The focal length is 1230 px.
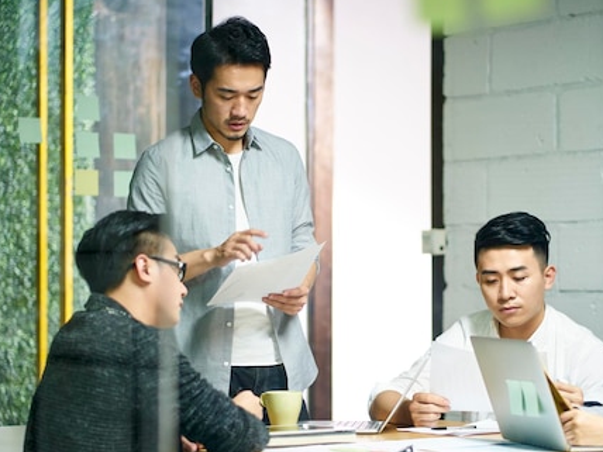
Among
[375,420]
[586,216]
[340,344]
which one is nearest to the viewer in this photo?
[375,420]

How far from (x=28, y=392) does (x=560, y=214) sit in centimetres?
167

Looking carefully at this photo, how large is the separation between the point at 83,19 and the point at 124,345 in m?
0.65

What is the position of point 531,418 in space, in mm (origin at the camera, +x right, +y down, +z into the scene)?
(406, 340, 2147)

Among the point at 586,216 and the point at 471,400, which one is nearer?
the point at 471,400

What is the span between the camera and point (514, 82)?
3.55 meters

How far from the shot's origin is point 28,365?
92.8 inches

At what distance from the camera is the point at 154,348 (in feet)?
7.27

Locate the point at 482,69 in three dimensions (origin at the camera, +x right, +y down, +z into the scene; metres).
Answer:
(0.54, -0.46, 3.64)

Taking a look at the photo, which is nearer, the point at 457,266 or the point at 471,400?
the point at 471,400

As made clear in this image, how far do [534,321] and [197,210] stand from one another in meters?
0.84

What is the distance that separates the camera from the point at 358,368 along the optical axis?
3991mm

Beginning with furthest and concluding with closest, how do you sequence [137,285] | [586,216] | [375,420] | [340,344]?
1. [340,344]
2. [586,216]
3. [375,420]
4. [137,285]

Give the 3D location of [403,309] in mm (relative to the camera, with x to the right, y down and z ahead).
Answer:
(327, 266, 3922)

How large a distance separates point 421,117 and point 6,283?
1.83 meters

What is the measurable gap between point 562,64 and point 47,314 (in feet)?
5.71

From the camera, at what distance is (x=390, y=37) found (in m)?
3.95

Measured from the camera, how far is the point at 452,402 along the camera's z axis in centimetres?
254

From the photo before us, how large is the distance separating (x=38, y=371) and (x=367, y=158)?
5.97 ft

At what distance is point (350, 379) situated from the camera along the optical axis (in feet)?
13.1

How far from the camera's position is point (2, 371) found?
234 cm

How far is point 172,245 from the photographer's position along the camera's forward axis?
7.94 ft
